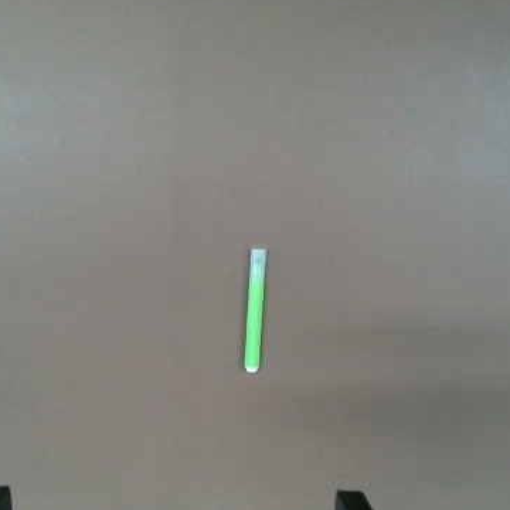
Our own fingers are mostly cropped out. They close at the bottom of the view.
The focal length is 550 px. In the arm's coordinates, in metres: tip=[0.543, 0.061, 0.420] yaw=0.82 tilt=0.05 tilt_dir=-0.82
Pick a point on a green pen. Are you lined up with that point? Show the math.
Green pen: pixel (254, 312)
Where the gripper would land: (203, 292)
Error right in the picture ≈ 0.054 m
Error up in the picture ≈ -0.021 m
Picture right, in the arm's axes = (cos(yaw), sin(yaw)) = (cos(0.82), sin(0.82)) = (0.682, 0.731)
Picture up, in the arm's axes = (-sin(yaw), cos(yaw)) = (-0.731, 0.682)
Move = error right × picture right + error up × picture up = 0.054 × (0.682, 0.731) + (-0.021) × (-0.731, 0.682) = (0.052, 0.025) m
Goal = tip + move = (0.543, 0.061) + (0.052, 0.025) = (0.595, 0.086) m
Distance to move = √(0.052² + 0.025²) = 0.058 m
Lined up (within 0.02 m)? 0.058 ≥ 0.02, so no
